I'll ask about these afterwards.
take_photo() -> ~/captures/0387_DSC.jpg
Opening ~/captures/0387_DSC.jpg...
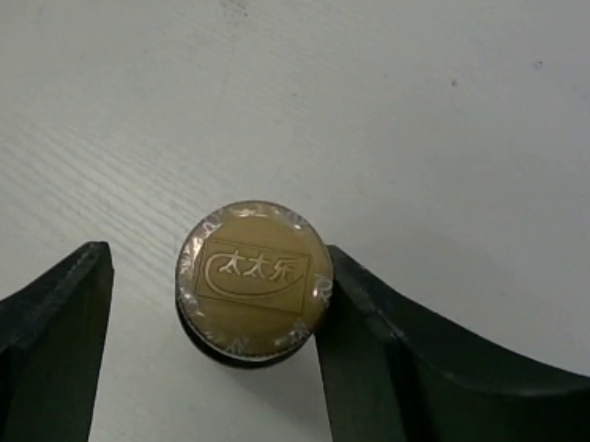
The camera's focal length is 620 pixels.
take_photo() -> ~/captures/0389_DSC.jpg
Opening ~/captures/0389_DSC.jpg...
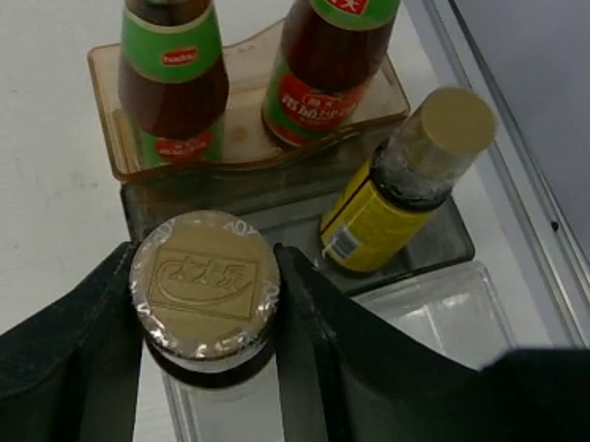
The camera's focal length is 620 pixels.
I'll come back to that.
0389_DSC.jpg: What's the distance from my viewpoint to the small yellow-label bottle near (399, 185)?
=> Roughly 25.3 cm
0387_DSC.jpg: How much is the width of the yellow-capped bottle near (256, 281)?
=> Roughly 2.7 cm
